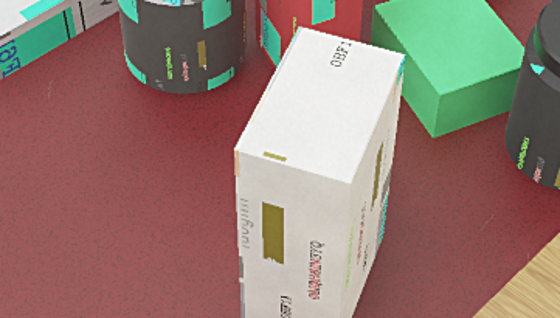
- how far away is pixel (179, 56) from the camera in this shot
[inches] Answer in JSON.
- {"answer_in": 30.3}
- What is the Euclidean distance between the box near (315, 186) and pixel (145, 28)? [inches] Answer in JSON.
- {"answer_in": 9.9}
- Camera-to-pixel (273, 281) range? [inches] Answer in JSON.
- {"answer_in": 24.9}
